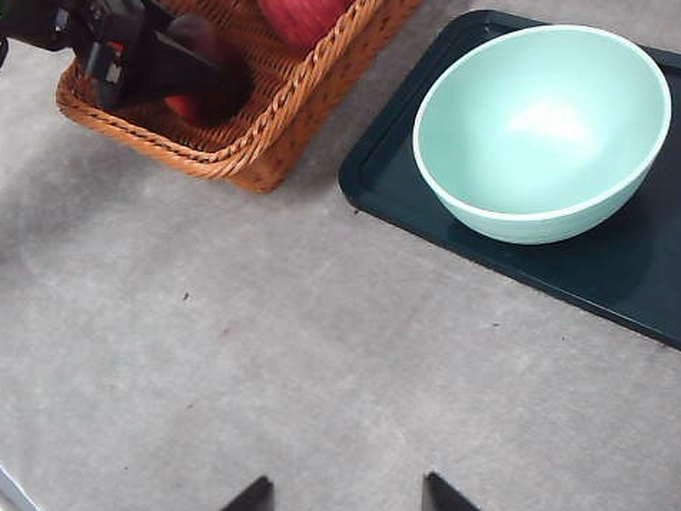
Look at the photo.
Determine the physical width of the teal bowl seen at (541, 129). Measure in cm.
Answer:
12.1
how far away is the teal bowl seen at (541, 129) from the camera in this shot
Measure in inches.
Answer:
14.6
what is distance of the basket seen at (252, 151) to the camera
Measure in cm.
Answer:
36.4
